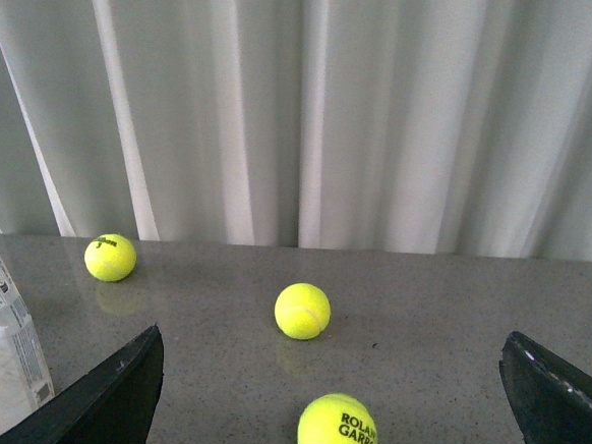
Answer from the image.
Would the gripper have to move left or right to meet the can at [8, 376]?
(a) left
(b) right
a
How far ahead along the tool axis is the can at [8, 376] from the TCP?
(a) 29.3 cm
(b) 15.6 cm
b
